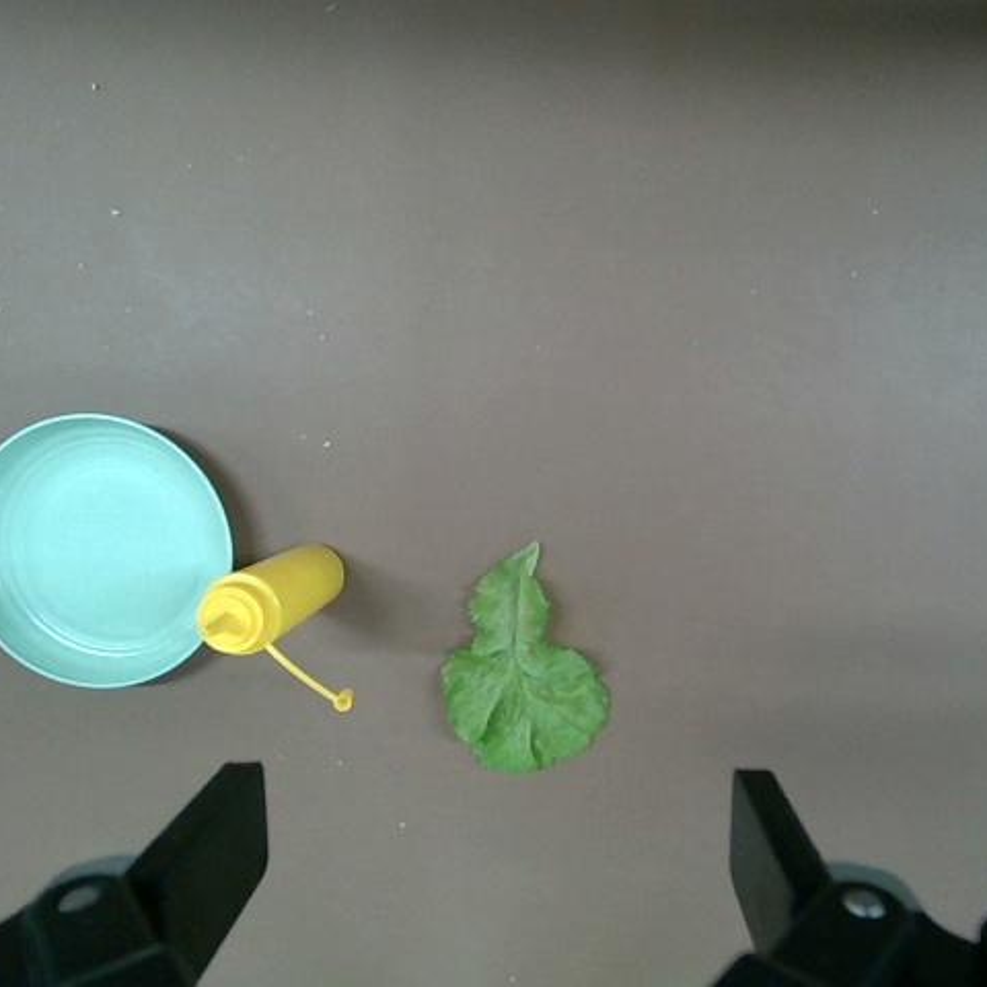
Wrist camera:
Passing an item from the spot of the yellow squeeze bottle at pixel [272, 599] to the spot of the ruffled lettuce leaf, which image direction does it move: right or left?
Right
In the camera's view, which way would the yellow squeeze bottle at pixel [272, 599] need to slide to line up with the ruffled lettuce leaf: left or right?
Right
